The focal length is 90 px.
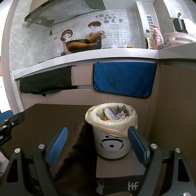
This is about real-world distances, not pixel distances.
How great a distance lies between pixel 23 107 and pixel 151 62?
4.331ft

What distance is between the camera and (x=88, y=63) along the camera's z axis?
0.539 metres

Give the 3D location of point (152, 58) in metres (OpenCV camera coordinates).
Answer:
(0.301, -0.223, 0.421)

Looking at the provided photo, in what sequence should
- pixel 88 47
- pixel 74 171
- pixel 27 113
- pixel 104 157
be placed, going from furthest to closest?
pixel 88 47, pixel 27 113, pixel 104 157, pixel 74 171

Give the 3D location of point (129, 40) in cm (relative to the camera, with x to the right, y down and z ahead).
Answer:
(35.4, -65.8, 87.5)

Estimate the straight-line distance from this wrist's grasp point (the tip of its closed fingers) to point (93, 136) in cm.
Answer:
41.8

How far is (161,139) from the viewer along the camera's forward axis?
400 mm

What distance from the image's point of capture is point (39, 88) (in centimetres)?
64.9

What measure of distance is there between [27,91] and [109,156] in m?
0.879

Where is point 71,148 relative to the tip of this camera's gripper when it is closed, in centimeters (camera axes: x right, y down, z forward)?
(-9.6, 13.6, 15.8)

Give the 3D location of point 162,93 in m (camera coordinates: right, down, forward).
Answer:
(0.365, -0.032, 0.432)

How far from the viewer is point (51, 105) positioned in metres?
0.670

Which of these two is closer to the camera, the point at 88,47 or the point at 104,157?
the point at 104,157

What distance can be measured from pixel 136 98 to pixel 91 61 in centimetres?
35.3

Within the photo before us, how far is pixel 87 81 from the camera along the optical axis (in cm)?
57.6

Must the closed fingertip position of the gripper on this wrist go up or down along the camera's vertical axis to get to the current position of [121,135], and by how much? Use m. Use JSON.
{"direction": "down", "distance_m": 0.121}

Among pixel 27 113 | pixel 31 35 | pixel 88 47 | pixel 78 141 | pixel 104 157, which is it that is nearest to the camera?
pixel 78 141

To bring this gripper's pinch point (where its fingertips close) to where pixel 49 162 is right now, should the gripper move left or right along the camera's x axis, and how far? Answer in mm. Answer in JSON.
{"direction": "left", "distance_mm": 42}

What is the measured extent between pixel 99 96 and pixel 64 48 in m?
0.941

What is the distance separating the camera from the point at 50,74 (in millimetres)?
596

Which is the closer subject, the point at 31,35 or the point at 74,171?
the point at 74,171

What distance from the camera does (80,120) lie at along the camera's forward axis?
45.7 cm

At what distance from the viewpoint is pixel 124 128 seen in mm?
373

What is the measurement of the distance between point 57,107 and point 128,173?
635 millimetres

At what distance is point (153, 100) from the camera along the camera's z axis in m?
0.515

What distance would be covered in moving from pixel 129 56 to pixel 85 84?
1.071ft
